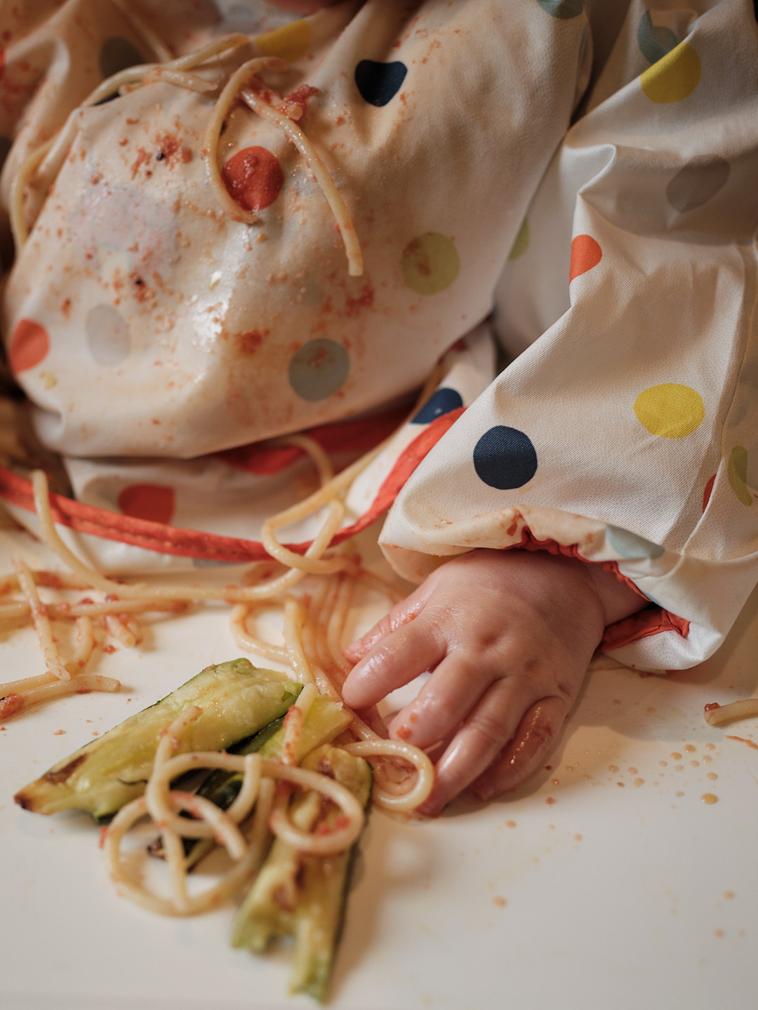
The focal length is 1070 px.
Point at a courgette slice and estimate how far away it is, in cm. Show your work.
Position in the image: (140, 737)
Edges: (24, 808), (285, 677)
Apparent span = √((285 − 24)² + (808 − 677)²) = 292 px
Real span ≈ 8.5 cm
Distance = focal length × real span / apparent span = 1070 × 8.5 / 292 = 31.1 cm
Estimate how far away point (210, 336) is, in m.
0.384
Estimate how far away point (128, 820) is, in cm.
29.1
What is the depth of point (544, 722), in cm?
32.1
